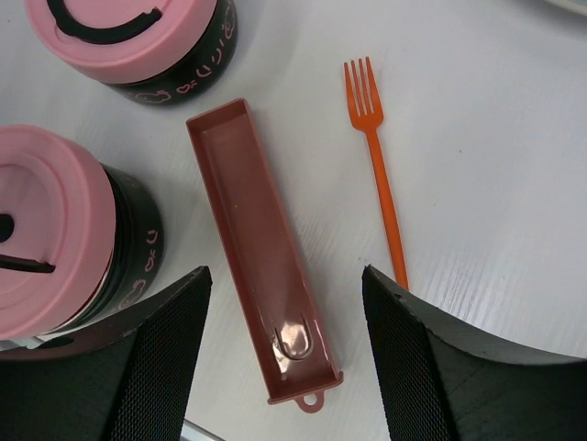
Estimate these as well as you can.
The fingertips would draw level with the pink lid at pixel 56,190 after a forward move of 5.9 centimetres.
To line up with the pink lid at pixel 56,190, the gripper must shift left.
